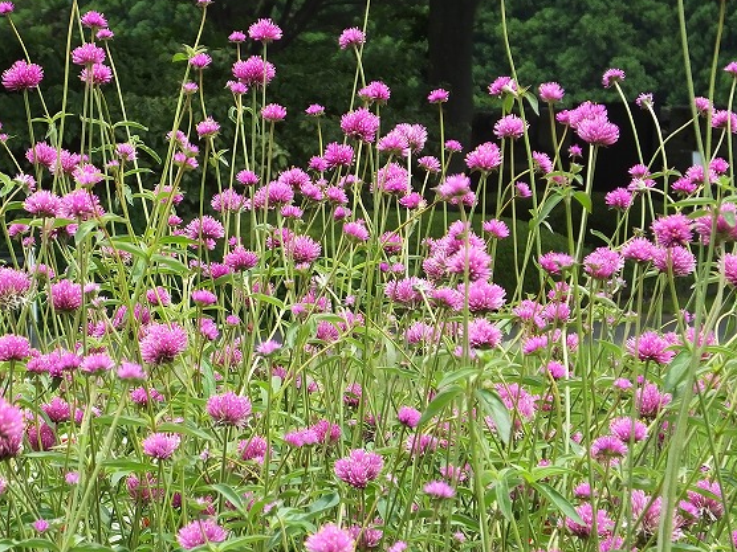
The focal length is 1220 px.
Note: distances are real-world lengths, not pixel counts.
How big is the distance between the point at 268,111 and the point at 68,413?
52.6 inches

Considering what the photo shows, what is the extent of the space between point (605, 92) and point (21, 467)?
36.6 metres

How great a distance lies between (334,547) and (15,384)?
140 cm

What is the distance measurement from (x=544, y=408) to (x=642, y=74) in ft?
139

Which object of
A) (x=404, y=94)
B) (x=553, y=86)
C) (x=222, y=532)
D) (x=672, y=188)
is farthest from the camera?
(x=404, y=94)

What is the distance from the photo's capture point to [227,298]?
204 inches

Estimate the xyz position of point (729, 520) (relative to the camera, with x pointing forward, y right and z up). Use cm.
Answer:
(237, 69, -47)

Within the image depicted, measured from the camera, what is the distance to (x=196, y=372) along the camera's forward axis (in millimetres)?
2944

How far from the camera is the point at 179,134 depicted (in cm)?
325

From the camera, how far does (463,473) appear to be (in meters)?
2.48

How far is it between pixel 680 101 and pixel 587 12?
529cm

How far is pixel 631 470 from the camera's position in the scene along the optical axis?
204cm

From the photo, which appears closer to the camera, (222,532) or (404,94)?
(222,532)

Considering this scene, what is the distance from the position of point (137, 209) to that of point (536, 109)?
805 cm

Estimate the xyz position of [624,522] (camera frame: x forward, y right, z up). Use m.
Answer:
(2.38, 0.49, -0.48)

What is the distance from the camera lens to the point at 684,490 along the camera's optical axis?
2.03 metres

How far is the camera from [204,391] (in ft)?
8.67

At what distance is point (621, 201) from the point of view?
133 inches

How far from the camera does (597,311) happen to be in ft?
11.0

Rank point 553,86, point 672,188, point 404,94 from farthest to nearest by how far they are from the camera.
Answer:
1. point 404,94
2. point 672,188
3. point 553,86

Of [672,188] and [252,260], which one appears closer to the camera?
[252,260]

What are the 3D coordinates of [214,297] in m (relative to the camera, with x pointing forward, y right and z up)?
(2.78, -0.35, -0.05)

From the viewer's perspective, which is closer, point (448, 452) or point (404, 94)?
point (448, 452)
